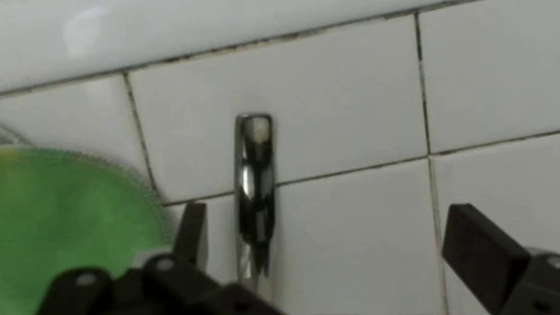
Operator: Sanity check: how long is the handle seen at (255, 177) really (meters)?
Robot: roughly 0.069 meters
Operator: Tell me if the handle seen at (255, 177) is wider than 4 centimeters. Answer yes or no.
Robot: no
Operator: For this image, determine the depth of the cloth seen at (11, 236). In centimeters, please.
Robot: roughly 16.7 centimeters
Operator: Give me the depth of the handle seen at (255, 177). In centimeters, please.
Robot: roughly 17.5 centimeters
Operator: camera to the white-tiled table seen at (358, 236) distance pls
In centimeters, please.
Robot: roughly 18.6 centimeters
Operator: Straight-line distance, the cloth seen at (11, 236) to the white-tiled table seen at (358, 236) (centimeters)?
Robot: roughly 13.6 centimeters
